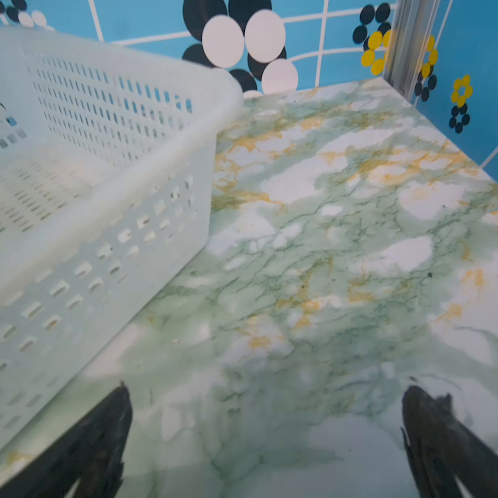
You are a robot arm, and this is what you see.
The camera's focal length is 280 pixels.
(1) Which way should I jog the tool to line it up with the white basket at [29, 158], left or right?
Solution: left
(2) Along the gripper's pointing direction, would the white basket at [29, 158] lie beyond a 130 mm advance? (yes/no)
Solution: yes
